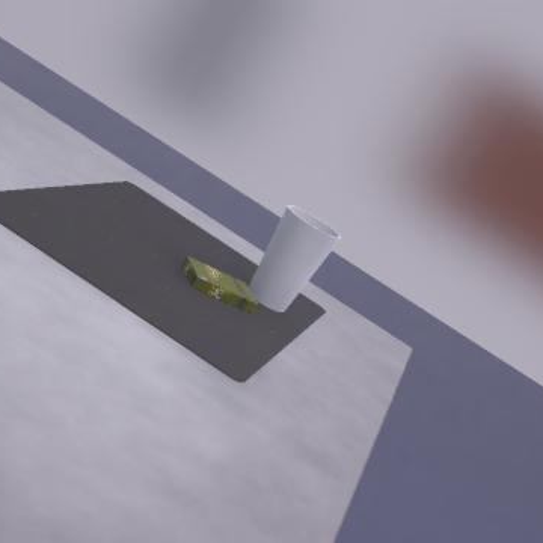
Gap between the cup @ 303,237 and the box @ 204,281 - 0.019 m
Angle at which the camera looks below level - 13 degrees
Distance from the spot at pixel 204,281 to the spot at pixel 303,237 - 0.131 m
